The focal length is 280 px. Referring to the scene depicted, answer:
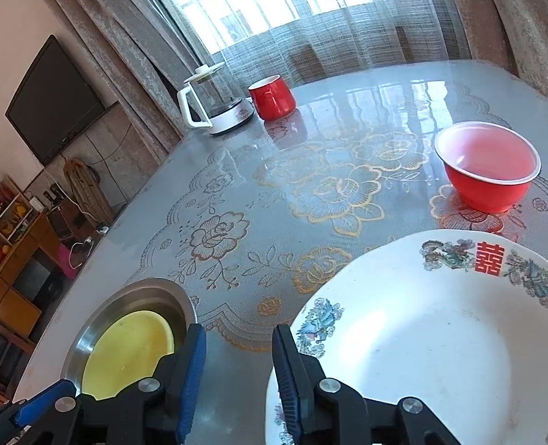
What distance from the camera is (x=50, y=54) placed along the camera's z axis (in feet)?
3.208

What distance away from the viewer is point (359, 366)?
15.1 cm

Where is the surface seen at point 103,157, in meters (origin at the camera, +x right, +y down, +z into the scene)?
(-1.075, -0.451, 1.540)

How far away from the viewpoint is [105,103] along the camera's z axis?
123.7cm

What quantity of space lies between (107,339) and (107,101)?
146.7cm

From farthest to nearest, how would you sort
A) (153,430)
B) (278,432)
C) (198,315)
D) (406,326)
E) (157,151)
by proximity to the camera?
(157,151) → (198,315) → (406,326) → (278,432) → (153,430)

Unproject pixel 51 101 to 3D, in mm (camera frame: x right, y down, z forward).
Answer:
(-1324, -817, 1216)

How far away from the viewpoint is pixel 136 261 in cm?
39.7

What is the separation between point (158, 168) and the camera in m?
0.711

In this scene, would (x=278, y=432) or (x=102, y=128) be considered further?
(x=102, y=128)

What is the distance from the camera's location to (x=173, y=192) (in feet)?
1.747

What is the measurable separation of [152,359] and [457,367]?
0.260m

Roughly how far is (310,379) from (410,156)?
32.9 centimetres

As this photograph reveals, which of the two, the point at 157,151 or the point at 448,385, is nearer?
the point at 448,385

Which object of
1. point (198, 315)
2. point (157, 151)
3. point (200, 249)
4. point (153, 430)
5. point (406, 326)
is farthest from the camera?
point (157, 151)

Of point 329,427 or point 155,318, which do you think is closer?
point 329,427

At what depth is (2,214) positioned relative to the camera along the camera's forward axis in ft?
6.051

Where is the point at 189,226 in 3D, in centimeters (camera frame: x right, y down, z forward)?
(-12.5, 0.5, 40.5)

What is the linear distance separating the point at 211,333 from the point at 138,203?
1.482 feet

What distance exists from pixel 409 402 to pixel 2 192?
3471 mm

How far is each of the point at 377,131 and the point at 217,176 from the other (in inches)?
11.38

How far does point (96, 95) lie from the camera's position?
3.918 feet

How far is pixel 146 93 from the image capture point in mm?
1080
